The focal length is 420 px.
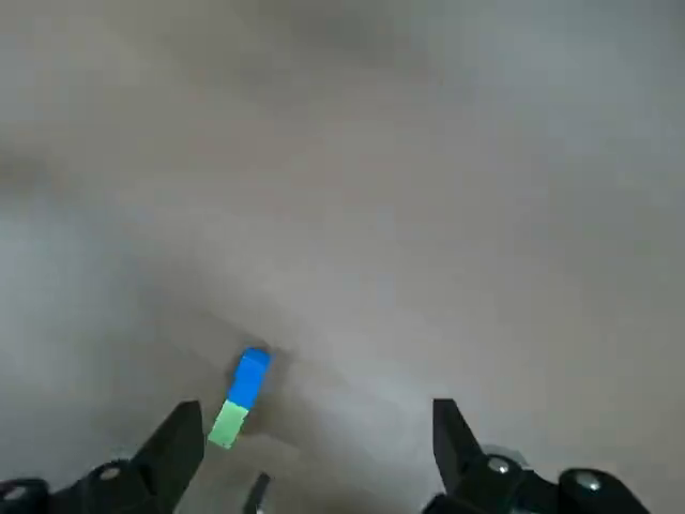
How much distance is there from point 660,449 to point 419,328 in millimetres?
232

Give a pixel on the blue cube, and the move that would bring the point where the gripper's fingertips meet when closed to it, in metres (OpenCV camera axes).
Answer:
[254,374], offset (-0.057, 0.030, 0.149)

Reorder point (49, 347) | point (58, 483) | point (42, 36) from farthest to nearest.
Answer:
point (58, 483), point (49, 347), point (42, 36)

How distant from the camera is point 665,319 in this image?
0.32 metres

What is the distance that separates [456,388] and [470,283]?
0.286 ft

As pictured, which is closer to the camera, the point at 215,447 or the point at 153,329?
the point at 153,329

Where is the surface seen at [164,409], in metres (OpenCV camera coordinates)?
(-0.146, 0.123, 0.336)

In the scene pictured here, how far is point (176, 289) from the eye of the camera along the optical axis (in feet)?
1.03

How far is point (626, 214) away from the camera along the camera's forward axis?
302 mm

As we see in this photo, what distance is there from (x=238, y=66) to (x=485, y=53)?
16.8 centimetres

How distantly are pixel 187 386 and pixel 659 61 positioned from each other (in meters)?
0.41

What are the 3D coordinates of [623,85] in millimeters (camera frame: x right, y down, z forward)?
(191, -119, 281)

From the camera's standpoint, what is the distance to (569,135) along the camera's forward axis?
0.29 meters

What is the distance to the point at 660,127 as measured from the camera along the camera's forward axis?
11.28 inches

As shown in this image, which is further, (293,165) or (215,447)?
(215,447)

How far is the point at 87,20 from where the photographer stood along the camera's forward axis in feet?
0.90

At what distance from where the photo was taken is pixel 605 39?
0.900ft

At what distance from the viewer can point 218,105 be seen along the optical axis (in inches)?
11.28
